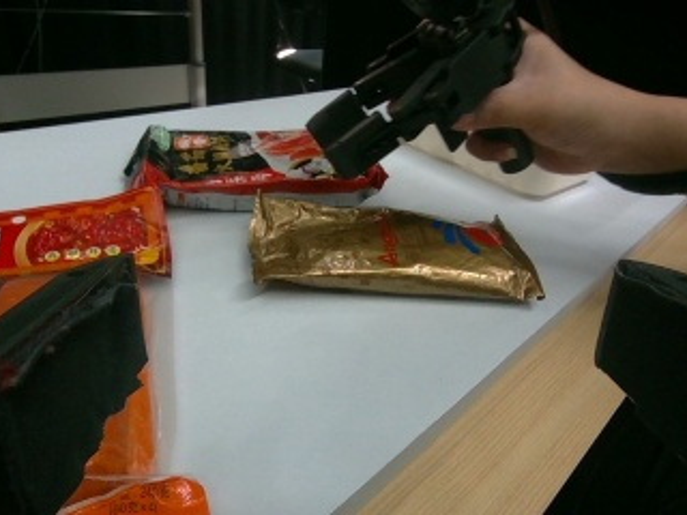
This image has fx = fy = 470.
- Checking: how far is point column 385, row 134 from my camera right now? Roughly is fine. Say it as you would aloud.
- Twenty-six centimetres.
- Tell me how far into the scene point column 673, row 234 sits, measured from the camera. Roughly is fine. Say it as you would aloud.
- Forty-eight centimetres.
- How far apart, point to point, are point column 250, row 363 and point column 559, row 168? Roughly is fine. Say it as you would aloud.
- Twenty-four centimetres.
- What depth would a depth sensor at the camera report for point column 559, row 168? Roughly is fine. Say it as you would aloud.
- Thirty-two centimetres.
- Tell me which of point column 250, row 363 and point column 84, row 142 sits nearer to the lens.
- Point column 250, row 363.
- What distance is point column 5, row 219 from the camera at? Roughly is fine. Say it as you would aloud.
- Thirty centimetres.
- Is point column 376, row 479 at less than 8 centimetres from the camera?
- Nope.
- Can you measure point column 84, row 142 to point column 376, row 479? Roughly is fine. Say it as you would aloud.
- Forty-three centimetres.
